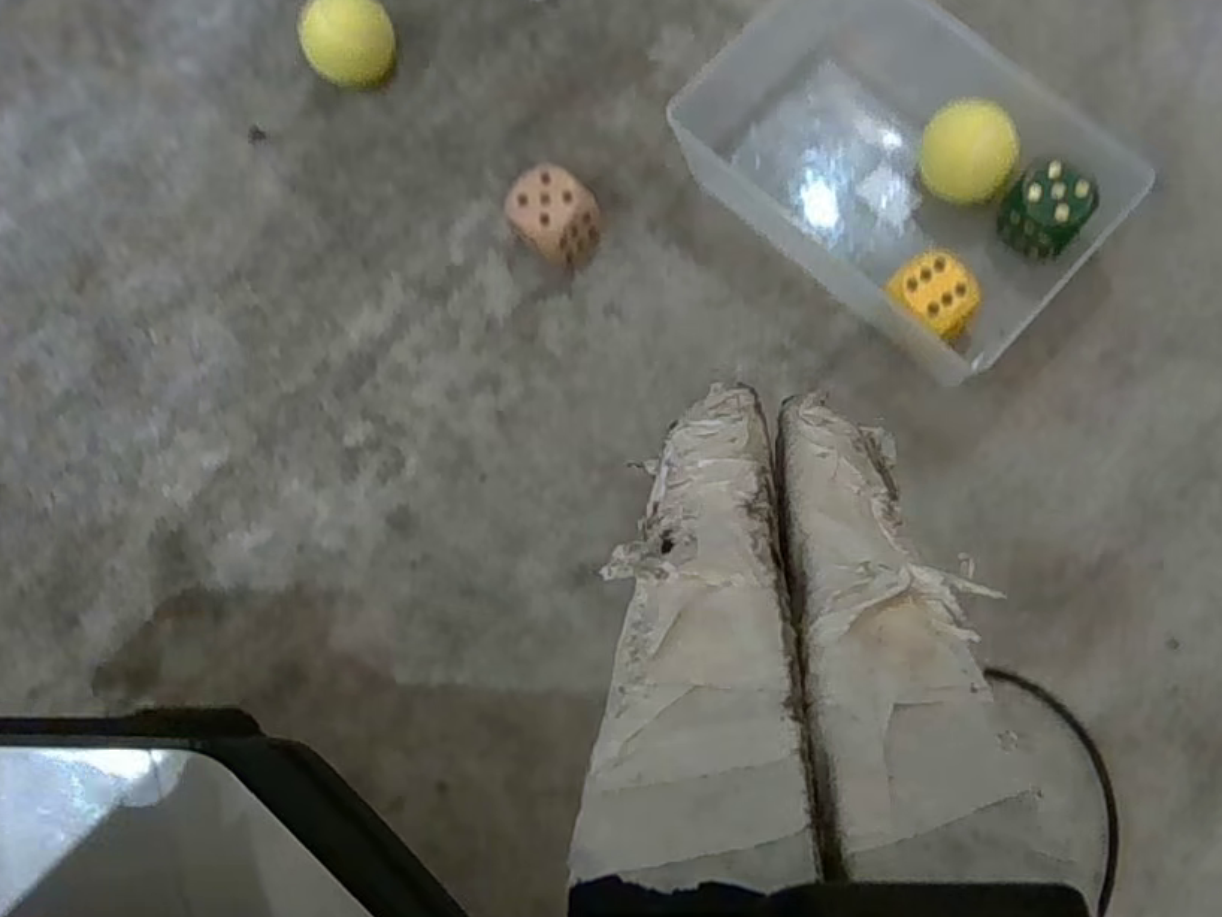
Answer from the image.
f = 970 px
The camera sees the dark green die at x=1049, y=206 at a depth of 24.5 inches.
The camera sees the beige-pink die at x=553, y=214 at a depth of 25.4 inches.
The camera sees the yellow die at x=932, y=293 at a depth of 24.2 inches.
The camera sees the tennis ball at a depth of 24.7 inches.
